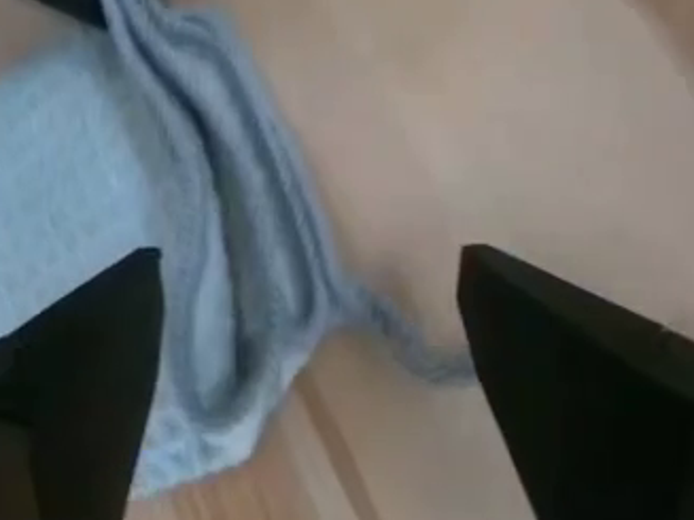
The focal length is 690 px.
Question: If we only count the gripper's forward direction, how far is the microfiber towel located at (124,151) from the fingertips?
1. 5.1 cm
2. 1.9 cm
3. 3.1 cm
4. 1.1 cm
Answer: 1. 5.1 cm

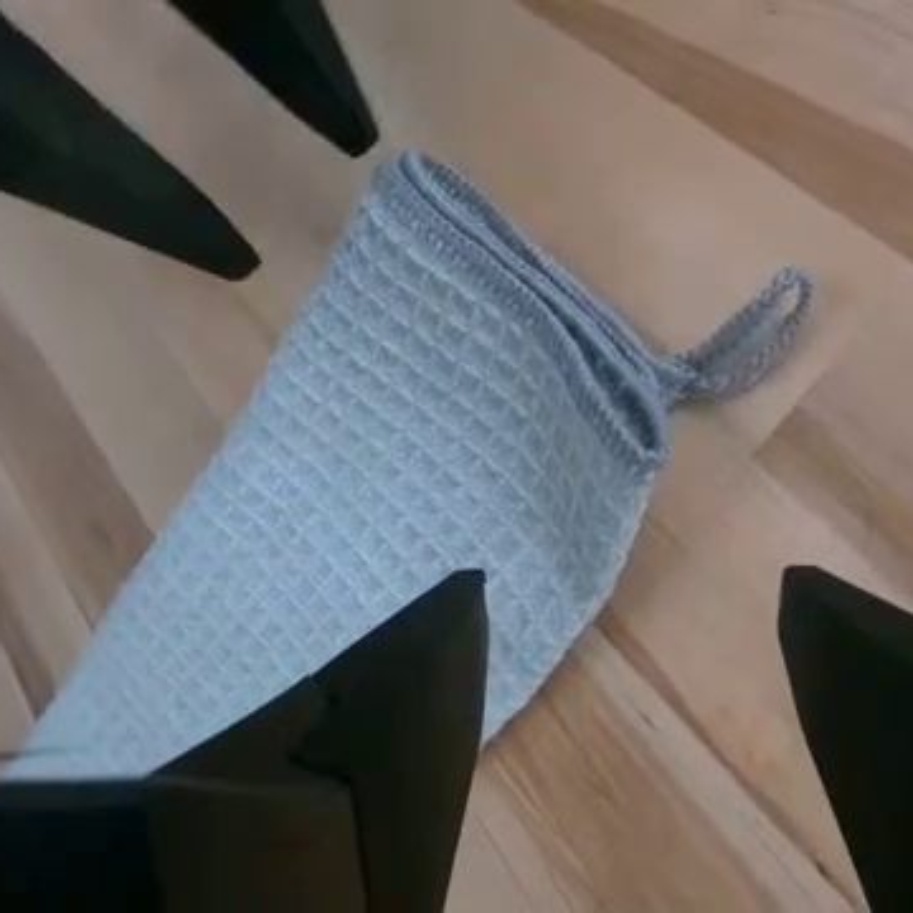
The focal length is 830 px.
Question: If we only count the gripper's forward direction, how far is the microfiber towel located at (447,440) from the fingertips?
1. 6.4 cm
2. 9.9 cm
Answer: 1. 6.4 cm

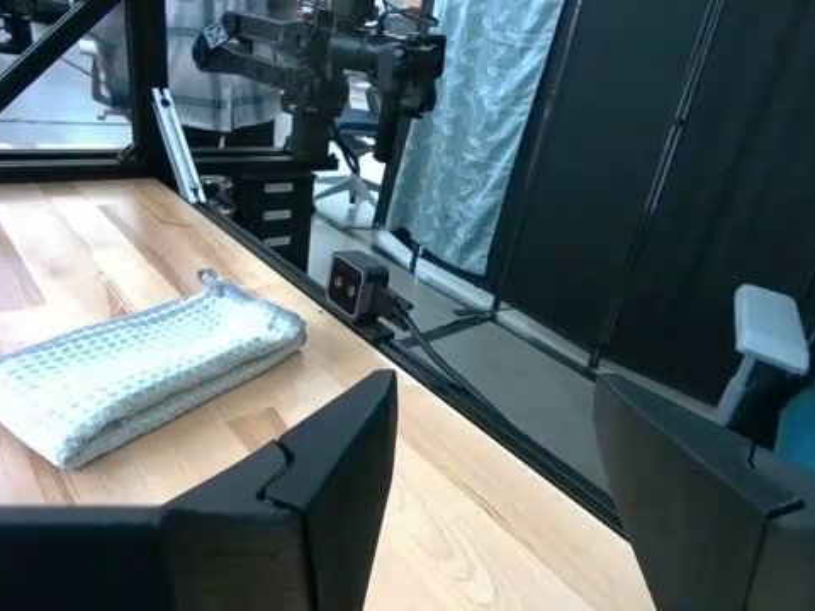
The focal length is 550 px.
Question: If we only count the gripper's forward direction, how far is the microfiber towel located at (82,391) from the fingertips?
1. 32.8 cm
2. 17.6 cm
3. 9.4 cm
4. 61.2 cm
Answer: 2. 17.6 cm

